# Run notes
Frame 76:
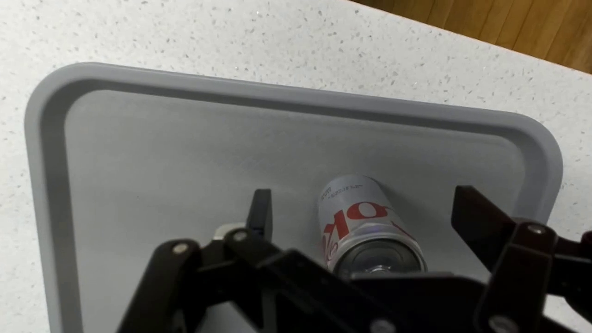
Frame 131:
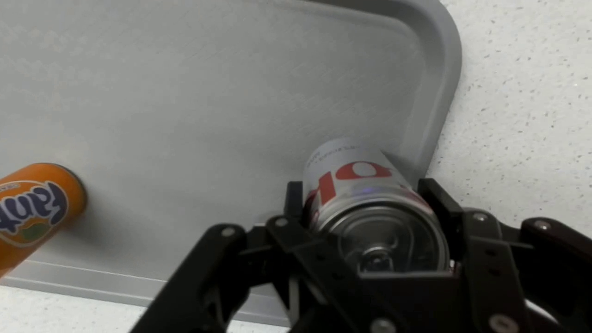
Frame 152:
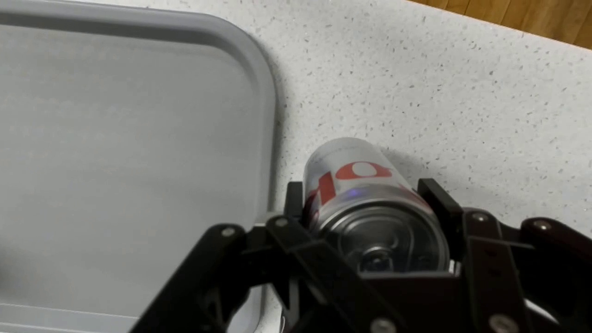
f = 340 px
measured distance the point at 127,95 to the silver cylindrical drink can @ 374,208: 0.222 meters
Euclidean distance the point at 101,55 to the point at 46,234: 0.177 meters
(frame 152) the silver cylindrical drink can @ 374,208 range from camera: 0.129 meters
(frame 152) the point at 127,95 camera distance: 0.263 meters
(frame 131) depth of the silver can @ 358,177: 0.145 meters
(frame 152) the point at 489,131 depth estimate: 0.263 meters
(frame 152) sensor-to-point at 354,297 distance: 0.077 meters
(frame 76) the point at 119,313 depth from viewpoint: 0.320 meters
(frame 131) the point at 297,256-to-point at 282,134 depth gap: 0.177 meters
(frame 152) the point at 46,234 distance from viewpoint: 0.308 meters
